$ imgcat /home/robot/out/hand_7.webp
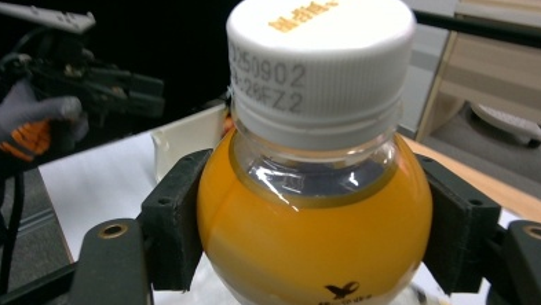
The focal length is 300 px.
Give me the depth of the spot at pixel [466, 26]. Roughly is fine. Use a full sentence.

The distance from the camera to the spot at pixel [466, 26] is 38 inches.

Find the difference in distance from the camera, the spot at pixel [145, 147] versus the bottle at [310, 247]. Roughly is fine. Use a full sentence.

The depth of the spot at pixel [145, 147] exceeds that of the bottle at [310, 247] by 19 inches.

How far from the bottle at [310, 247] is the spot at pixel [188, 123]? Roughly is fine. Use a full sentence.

The real-world distance between the spot at pixel [188, 123] and the bottle at [310, 247] is approximately 17 inches.

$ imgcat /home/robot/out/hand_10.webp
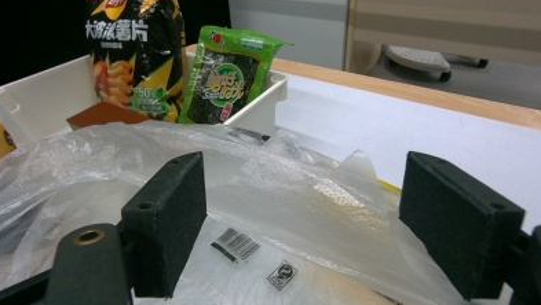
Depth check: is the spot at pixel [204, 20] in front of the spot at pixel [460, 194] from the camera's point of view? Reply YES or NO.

NO

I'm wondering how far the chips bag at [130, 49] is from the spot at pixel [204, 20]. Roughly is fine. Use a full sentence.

A straight line from the spot at pixel [204, 20] to the chips bag at [130, 49] would be 52 inches long.

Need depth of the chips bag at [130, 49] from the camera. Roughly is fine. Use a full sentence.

The z-distance from the camera to the chips bag at [130, 49] is 14 inches.

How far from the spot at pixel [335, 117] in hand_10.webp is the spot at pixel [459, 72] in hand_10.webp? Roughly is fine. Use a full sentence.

As the crow flies, the spot at pixel [459, 72] in hand_10.webp to the spot at pixel [335, 117] in hand_10.webp is 70 inches.

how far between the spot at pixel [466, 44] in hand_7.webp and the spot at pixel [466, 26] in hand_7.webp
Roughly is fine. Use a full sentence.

Measured in 3D, the distance from the spot at pixel [466, 44] in hand_7.webp to the spot at pixel [466, 26] in hand_7.webp is 14 inches.

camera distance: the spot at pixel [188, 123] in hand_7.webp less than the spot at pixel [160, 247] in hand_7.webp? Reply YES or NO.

NO

